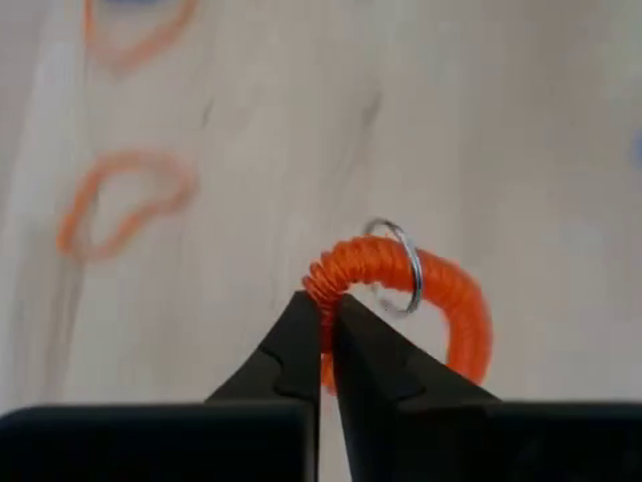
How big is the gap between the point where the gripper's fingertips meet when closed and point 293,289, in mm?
108

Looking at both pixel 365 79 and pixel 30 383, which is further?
pixel 365 79

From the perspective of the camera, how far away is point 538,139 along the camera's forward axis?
24.4 centimetres

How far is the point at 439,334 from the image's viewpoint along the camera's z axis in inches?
8.67

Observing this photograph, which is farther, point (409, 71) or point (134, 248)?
point (409, 71)

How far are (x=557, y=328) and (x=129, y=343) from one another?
0.697ft

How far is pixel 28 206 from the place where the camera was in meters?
0.211

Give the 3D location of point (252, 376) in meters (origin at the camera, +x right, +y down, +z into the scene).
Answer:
(-0.010, 0.020, 0.064)

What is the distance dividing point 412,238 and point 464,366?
0.365 ft

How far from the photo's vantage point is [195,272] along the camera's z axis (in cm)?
21.3

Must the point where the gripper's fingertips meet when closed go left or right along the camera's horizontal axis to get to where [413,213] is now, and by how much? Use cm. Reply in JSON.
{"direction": "right", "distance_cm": 4.6}

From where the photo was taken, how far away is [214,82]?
0.762ft

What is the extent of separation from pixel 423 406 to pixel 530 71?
24.8cm

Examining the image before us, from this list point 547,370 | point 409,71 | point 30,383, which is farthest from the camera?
point 409,71

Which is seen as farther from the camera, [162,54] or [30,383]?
[162,54]

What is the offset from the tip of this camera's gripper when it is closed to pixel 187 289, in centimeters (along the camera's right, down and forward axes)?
(-6.8, 0.6, 10.2)

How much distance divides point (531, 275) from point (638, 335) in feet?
0.197

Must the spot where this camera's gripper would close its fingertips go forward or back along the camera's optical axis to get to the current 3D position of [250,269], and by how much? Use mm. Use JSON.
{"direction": "forward", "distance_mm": 107}

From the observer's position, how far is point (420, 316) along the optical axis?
0.221 metres

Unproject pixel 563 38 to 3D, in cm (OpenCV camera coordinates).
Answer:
(13.8, -11.6, 25.7)

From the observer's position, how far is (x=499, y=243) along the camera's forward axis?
0.760ft

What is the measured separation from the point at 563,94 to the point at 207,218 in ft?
0.680

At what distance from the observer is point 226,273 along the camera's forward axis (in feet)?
0.704

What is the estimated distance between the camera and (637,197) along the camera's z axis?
244 millimetres

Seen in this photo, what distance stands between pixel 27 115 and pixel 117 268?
0.098m

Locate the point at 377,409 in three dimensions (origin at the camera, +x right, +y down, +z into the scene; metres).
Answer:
(0.009, 0.026, 0.069)

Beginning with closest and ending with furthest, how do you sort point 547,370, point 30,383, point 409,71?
point 30,383 → point 547,370 → point 409,71
